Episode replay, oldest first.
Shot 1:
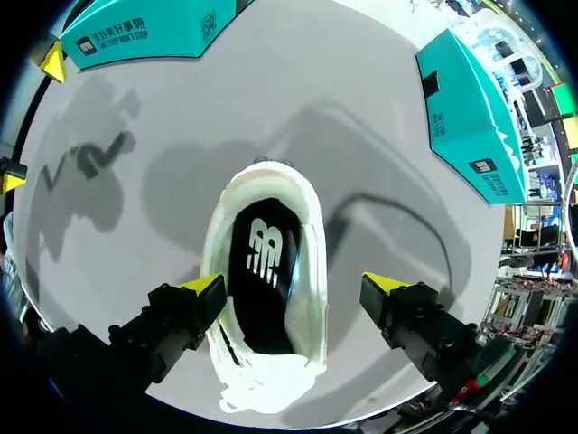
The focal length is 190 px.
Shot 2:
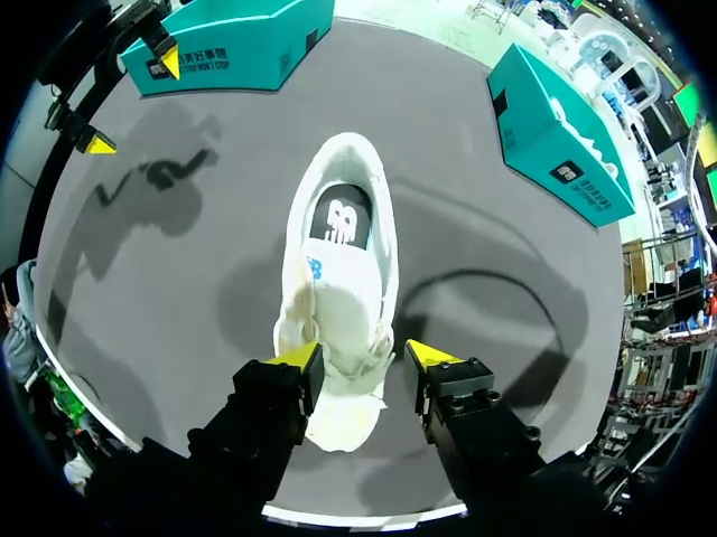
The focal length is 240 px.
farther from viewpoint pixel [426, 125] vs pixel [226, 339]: Pixel [426, 125].
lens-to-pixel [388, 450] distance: 22.3 centimeters.
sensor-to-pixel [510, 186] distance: 32.8 centimeters.
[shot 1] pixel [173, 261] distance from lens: 17.7 centimeters.
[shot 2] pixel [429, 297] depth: 26.9 centimeters.
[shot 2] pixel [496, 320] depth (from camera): 27.8 centimeters.
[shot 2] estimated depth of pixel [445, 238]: 28.7 centimeters.
